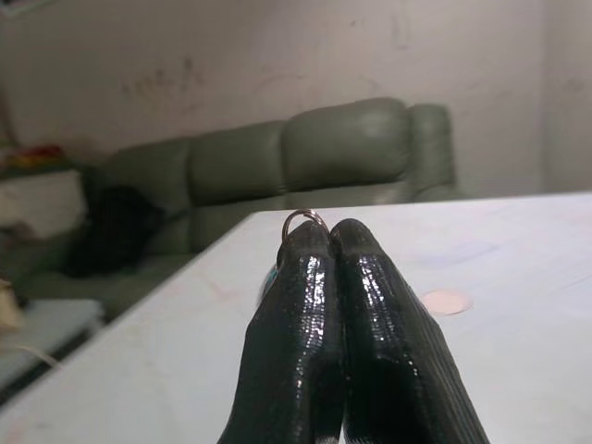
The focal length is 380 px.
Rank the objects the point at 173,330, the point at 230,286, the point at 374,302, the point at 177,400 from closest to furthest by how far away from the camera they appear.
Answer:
the point at 374,302 → the point at 177,400 → the point at 173,330 → the point at 230,286

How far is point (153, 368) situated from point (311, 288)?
1.125 feet

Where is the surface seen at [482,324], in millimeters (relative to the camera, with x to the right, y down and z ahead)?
(170, 97, 338)

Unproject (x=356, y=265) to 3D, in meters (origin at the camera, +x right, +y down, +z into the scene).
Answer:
(0.012, 0.010, 0.074)

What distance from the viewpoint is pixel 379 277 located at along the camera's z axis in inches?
2.77

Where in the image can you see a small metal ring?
(302, 219)

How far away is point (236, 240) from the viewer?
735 millimetres

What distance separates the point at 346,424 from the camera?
0.066m

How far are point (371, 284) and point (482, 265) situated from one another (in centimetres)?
43.2

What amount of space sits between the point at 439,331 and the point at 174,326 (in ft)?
1.323

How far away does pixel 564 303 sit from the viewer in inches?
13.65

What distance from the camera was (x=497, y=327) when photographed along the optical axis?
0.328 metres

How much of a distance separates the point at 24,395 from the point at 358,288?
408mm

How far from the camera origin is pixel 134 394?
32.1 centimetres

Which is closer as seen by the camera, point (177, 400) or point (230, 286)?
point (177, 400)

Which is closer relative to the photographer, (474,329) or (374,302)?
(374,302)

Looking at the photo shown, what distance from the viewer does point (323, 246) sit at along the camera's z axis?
0.082 metres

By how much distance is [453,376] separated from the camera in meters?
0.062
